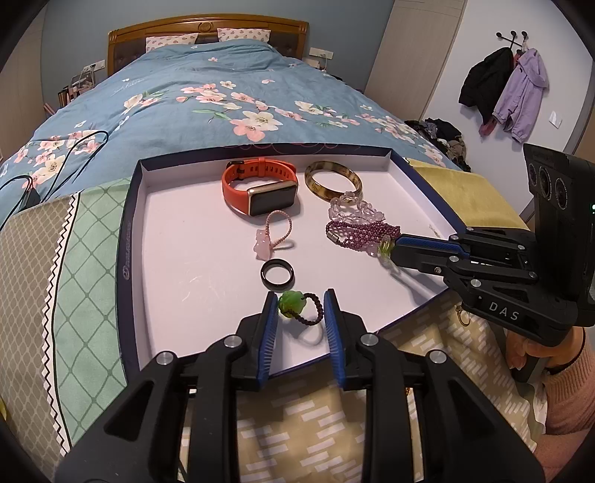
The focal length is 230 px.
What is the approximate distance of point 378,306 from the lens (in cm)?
15.4

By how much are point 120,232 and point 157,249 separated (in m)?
0.037

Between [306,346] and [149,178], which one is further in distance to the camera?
[149,178]

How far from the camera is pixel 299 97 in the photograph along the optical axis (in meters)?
0.774

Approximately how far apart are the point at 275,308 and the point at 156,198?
0.491ft

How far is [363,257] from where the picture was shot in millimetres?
181

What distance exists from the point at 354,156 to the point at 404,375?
248 millimetres

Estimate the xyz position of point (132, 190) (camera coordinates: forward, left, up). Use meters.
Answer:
(0.138, 0.128, 0.037)

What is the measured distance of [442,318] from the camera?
0.158 m

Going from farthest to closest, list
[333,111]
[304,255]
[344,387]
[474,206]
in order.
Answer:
1. [333,111]
2. [474,206]
3. [304,255]
4. [344,387]

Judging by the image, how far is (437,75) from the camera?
130.3 cm

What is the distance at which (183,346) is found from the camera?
4.29 inches

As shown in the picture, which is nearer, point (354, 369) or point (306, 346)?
point (354, 369)

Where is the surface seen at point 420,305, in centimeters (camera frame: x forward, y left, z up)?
(16.1, -9.6, -5.3)

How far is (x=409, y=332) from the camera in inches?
5.74

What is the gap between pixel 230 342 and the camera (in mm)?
77

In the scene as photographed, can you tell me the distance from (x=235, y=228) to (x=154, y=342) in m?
0.103

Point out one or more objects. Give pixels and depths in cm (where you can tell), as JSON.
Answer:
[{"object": "gold hoop", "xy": [463, 318]}, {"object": "clear bead bracelet", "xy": [353, 212]}, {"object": "black ring", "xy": [277, 274]}, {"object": "orange smartwatch", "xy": [258, 188], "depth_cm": 16.7}, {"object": "tortoiseshell bangle", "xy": [333, 180]}, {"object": "green bead bracelet", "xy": [293, 303]}]
